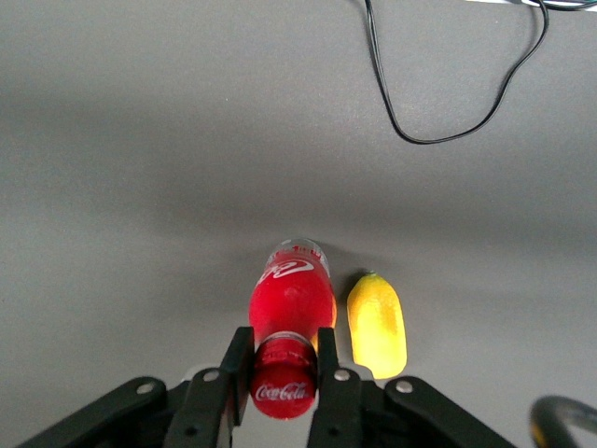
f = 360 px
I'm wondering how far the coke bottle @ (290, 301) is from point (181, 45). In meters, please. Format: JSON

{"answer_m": 0.232}

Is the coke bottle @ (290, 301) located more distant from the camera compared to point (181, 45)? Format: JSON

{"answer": false}

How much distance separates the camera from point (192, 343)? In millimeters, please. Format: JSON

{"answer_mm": 321}

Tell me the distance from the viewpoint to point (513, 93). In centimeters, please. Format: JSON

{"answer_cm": 29.8}

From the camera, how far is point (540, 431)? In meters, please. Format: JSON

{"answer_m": 0.333}

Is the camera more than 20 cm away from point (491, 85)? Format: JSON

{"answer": true}

